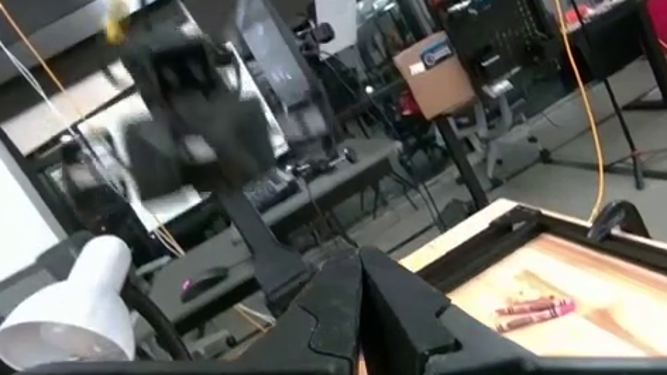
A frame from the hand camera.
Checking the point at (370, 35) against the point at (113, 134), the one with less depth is the point at (113, 134).
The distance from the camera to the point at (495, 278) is 0.64 meters.
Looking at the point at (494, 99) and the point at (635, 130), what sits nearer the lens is the point at (494, 99).
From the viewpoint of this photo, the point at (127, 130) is 0.29 meters away.
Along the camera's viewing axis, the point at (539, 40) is 2.28 meters out.
